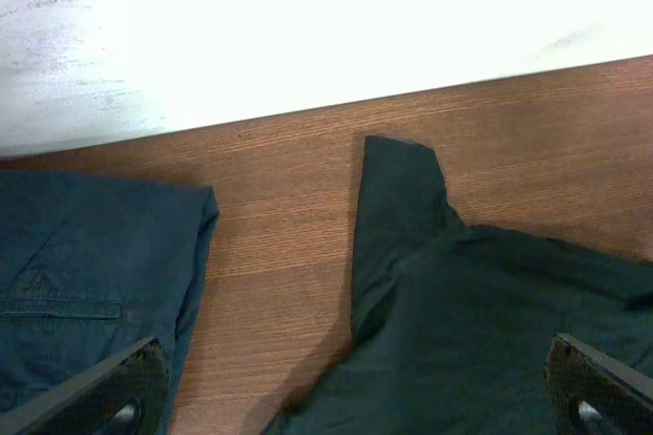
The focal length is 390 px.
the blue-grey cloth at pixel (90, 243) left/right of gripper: Left
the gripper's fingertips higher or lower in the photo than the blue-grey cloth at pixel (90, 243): Lower
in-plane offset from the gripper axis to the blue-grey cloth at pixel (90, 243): Left 8.6 inches, down 3.4 inches
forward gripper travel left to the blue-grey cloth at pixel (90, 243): 8.0 inches
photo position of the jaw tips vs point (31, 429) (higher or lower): Higher
